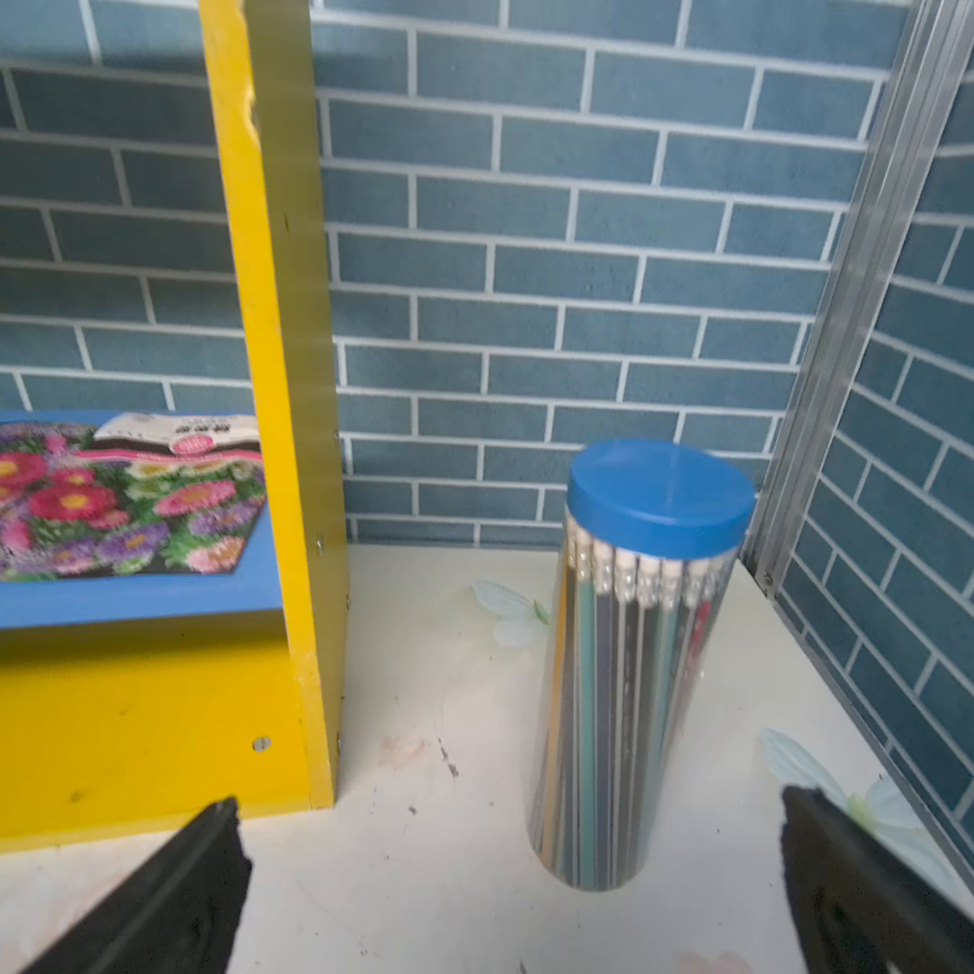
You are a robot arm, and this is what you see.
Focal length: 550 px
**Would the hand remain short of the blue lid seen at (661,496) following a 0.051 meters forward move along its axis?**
yes

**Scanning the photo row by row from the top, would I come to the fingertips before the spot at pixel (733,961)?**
yes

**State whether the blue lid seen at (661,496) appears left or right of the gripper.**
right

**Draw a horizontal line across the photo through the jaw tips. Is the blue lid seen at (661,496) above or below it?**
above

